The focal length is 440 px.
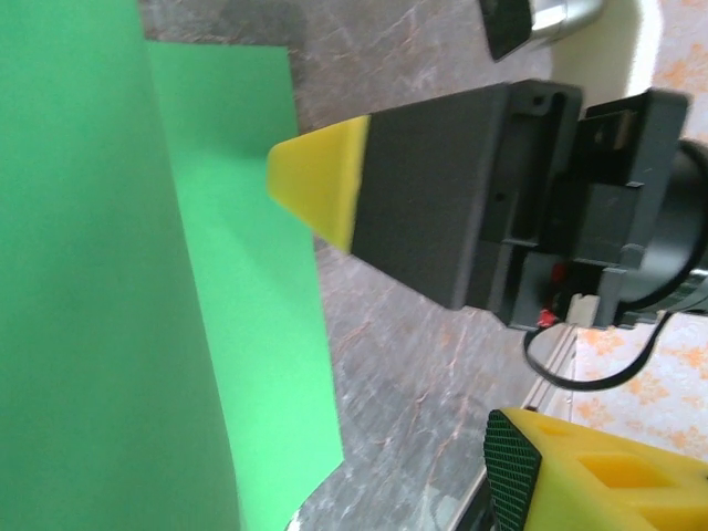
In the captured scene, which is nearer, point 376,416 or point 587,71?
point 587,71

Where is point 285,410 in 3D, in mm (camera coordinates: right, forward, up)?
(-26, 182, -61)

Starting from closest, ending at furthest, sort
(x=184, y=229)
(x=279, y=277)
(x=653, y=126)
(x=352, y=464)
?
1. (x=653, y=126)
2. (x=184, y=229)
3. (x=279, y=277)
4. (x=352, y=464)

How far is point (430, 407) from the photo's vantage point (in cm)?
29.3

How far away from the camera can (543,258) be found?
0.117m

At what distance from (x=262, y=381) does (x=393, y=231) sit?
90 mm

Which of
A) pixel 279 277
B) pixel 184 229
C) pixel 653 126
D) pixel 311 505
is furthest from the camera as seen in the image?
pixel 311 505

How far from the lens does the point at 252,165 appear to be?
15.0cm

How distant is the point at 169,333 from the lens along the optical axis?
133mm

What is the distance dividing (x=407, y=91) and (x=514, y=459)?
7.29 inches

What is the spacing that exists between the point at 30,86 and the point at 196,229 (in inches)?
2.15

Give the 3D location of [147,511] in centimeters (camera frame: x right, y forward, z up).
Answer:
(-2.9, 6.2, -3.5)

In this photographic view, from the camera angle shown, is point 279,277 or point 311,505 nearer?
point 279,277

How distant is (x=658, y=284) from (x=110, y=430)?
0.168m

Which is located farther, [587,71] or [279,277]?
[279,277]

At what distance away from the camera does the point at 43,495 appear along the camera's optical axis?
0.058 m

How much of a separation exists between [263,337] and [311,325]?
1.04 inches

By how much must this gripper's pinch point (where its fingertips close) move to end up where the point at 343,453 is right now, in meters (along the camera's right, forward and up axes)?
(-0.004, 0.126, -0.060)

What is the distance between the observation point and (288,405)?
18.3cm

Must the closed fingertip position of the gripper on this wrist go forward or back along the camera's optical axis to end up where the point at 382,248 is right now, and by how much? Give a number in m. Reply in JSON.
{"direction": "forward", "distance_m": 0.021}

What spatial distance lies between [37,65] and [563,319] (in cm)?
14.4

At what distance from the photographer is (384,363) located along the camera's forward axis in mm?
238

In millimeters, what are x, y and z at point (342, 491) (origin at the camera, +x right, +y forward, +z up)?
(-3, 225, -117)

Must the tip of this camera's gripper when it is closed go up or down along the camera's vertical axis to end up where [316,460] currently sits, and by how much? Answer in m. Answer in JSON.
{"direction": "down", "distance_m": 0.057}

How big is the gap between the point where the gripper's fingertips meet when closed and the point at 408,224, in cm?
5.1

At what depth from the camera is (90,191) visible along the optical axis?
0.111 m

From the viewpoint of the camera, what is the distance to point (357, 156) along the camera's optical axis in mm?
110
